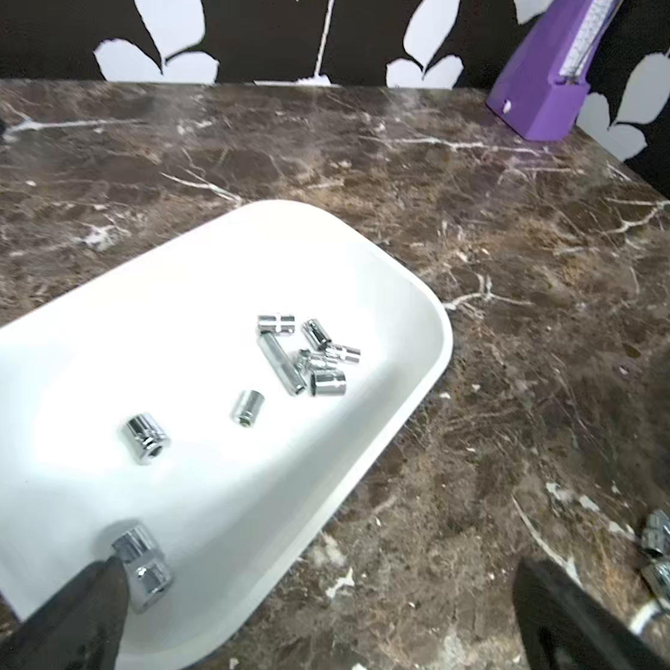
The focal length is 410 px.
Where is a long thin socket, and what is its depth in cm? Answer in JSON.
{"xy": [282, 364], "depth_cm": 27.5}
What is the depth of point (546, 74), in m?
0.534
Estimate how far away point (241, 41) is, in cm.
50.1
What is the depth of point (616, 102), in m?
0.663
